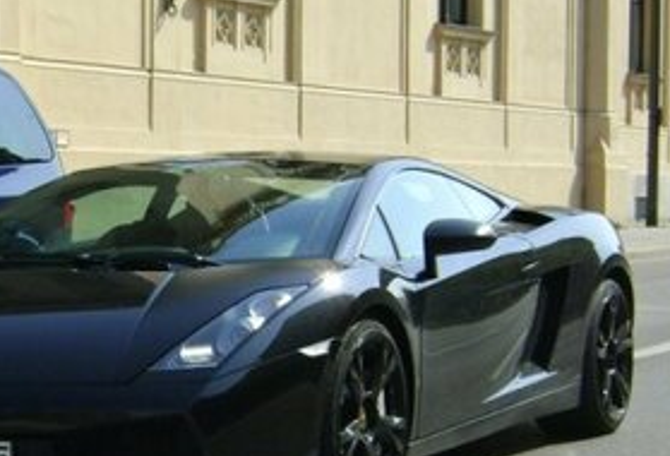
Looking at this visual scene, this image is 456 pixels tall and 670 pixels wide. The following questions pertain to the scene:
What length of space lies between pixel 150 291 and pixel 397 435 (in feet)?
3.81

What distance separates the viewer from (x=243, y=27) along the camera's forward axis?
79.9 feet

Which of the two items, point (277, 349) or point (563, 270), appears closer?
point (277, 349)

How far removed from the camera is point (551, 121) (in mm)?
33456

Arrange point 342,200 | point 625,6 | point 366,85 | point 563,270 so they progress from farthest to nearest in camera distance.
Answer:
point 625,6, point 366,85, point 563,270, point 342,200

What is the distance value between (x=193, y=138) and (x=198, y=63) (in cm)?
107

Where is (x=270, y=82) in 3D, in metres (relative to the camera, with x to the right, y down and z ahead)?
(-0.92, -2.06, 24.78)

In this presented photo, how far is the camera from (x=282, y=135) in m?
25.1

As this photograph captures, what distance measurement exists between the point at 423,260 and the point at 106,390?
185cm

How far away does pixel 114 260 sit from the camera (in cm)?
631

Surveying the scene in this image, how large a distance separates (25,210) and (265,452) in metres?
1.91

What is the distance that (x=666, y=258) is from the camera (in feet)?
89.3

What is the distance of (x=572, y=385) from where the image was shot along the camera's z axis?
8.31m

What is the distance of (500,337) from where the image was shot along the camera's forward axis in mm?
7521

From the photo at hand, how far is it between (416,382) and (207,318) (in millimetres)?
1219

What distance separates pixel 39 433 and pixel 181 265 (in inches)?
37.5

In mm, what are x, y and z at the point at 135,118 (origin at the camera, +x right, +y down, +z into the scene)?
(-2536, -1396, 22112)

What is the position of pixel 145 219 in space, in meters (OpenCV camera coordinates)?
(-0.73, -0.03, 6.72)

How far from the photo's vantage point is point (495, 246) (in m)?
7.63

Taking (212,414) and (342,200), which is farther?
(342,200)

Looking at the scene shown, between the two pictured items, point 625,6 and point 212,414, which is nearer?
point 212,414

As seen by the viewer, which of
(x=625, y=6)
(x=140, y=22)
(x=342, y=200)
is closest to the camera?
(x=342, y=200)

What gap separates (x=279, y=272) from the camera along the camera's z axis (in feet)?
20.0
